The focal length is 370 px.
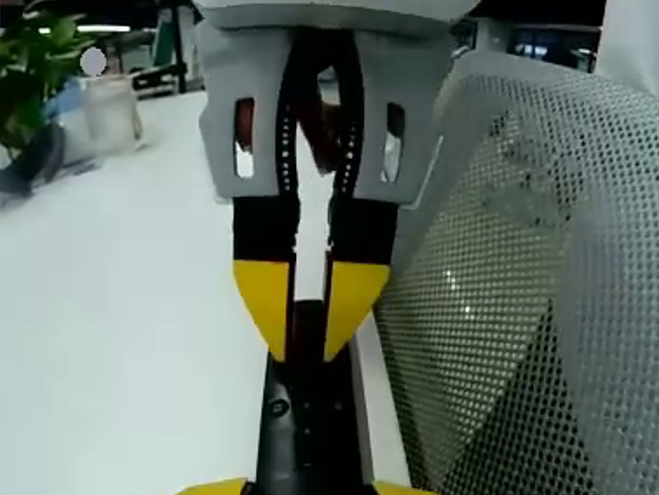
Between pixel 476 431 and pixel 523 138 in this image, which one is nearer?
pixel 476 431

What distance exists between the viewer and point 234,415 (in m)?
0.144

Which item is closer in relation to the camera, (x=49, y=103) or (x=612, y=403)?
(x=612, y=403)

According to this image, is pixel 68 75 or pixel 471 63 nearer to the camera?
pixel 471 63

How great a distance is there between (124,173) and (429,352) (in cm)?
45.3

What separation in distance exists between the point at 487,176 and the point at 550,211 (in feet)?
0.151

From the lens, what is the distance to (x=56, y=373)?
6.02 inches

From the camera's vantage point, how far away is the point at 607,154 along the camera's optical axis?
0.421 ft

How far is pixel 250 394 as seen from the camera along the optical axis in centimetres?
15.4

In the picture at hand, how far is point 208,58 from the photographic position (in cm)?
10.7

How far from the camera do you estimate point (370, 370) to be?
165 mm

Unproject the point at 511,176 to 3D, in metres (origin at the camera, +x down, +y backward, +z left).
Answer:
(-0.040, -0.176, -0.095)

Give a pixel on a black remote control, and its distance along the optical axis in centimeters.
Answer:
(298, 426), 11.3 centimeters

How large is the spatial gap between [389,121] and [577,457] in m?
0.144

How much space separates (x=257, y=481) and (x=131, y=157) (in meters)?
0.552

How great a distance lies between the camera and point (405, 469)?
4.65 inches

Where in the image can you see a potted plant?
(9, 86)

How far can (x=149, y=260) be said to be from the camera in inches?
9.87

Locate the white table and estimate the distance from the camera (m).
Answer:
(33, 373), 0.150 m

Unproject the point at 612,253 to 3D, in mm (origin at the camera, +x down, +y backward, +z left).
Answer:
(-2, -119, -116)
